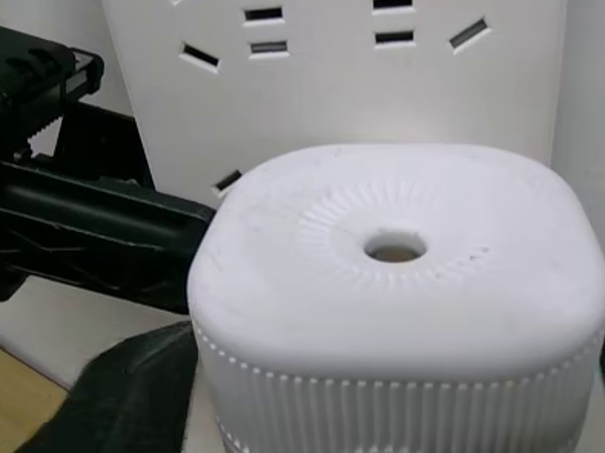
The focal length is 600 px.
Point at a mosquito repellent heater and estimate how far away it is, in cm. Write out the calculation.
Location: (398, 306)
Edges: (209, 389), (591, 389)
Size in the image = 591 - 209 = 382 px
Real size ≈ 5.2 cm
Distance = focal length · real size / size in the image = 600 · 5.2 / 382 = 8.2 cm
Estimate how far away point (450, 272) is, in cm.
8.0
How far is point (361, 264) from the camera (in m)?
0.083
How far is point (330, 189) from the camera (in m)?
0.098
